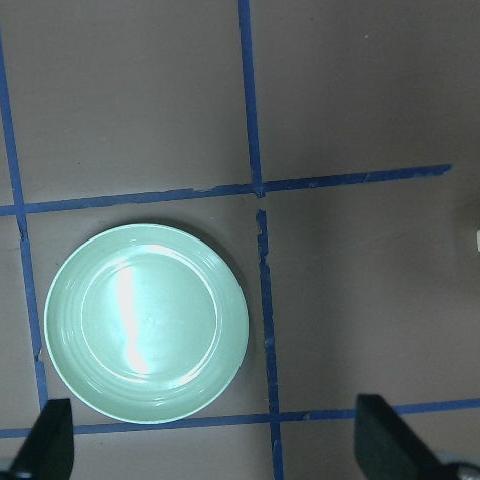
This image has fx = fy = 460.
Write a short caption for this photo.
Green plate on a taped grid

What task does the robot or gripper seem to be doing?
Possibly approaching a plate to pick it up

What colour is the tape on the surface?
Blue

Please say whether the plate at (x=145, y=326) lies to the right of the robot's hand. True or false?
False

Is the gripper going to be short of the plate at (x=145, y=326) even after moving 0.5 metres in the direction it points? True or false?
False

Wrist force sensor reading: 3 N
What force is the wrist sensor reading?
The wrist force sensor reads 3 N.

